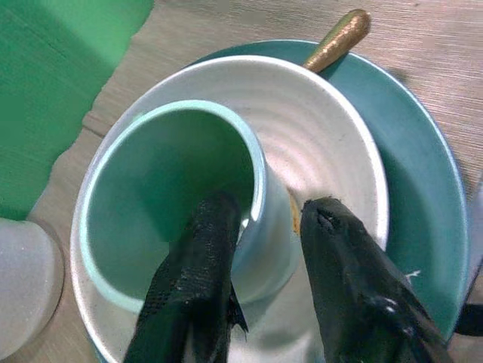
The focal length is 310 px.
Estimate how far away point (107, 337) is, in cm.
14.1
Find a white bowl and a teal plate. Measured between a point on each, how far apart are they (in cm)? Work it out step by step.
White bowl: pixel (332, 150), depth ≈ 14.5 cm
Teal plate: pixel (423, 196), depth ≈ 14.8 cm
Difference in the image plane ≈ 5.0 cm
Depth difference = 14.8 − 14.5 = 0.3 cm
Distance = √(difference in the image plane² + depth difference²) = √(5.0² + 0.3²) = 5.0 cm
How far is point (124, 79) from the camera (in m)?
0.313
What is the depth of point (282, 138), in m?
0.171
